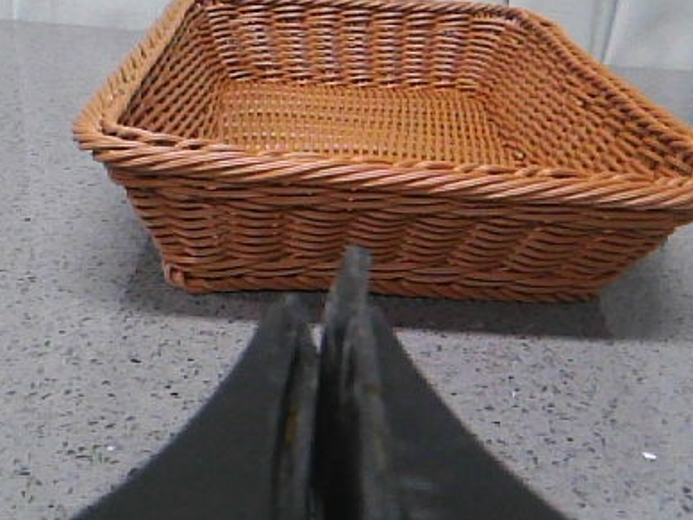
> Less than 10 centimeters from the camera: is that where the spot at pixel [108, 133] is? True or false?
false
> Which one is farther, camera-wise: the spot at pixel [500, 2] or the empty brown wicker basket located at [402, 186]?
the spot at pixel [500, 2]
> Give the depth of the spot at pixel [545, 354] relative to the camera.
approximately 32.4 centimeters
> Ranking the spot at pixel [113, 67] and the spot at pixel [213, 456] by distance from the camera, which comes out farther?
the spot at pixel [113, 67]
